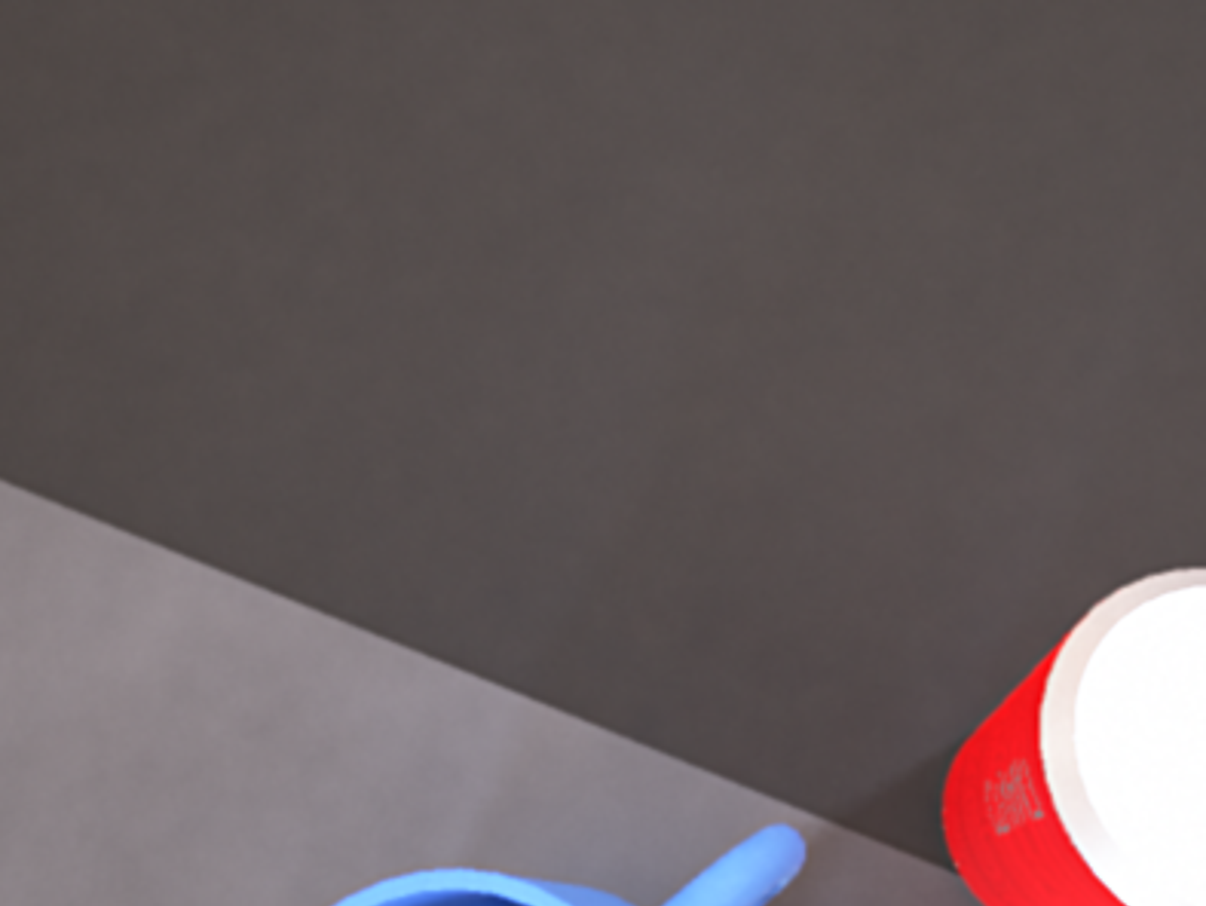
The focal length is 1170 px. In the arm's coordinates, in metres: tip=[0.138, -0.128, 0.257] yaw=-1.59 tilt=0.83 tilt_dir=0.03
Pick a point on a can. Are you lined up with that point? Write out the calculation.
Can: pixel (1134, 778)
Where the gripper would land if lowered vertically: (734, 846)
Gap right in the picture: about 0.062 m
Gap up in the picture: about 0.000 m
Picture right, in the arm's axes = (cos(yaw), sin(yaw)) = (cos(-1.59), sin(-1.59)) = (-0.019, -1.000)
Picture up, in the arm's axes = (-sin(yaw), cos(yaw)) = (1.000, -0.019)
Move = gap right * picture right + gap up * picture up = 0.062 * (-0.019, -1.000) + 0.000 * (1.000, -0.019) = (-0.001, -0.062) m
New position = tip + move = (0.138, -0.128) + (-0.001, -0.062) = (0.137, -0.190) m
Length of the move = sqrt((-0.001)^2 + (-0.062)^2) = 0.062 m
Lined up (within 0.02 m)? 0.062 >= 0.02, so no
